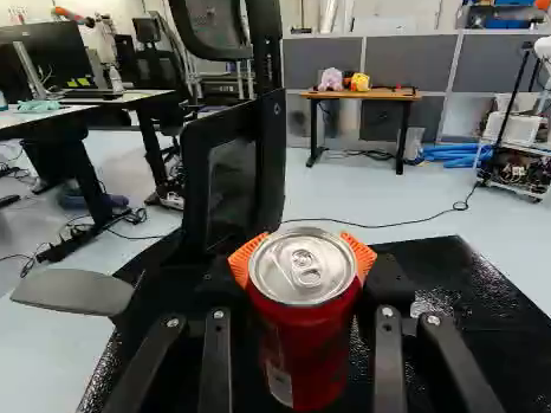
<question>Give me the range from the camera to the spot at pixel <23, 49>.</question>
<answer>1.63m</answer>
<question>Relative to the camera, is the spot at pixel <257, 256> farther off than the spot at pixel <15, 215>? Yes or no?</question>
<answer>no</answer>
<question>Camera-to-spot at pixel <88, 352> range?</question>
<answer>1.19m</answer>
<question>Report the point-to-point distance between the spot at pixel <88, 352> and the spot at pixel <257, 256>.</question>
<answer>1.38m</answer>
<question>Tell me by how much the spot at pixel <305, 94> is farther from the camera than the spot at pixel <247, 245>.</question>
<answer>2.32m</answer>
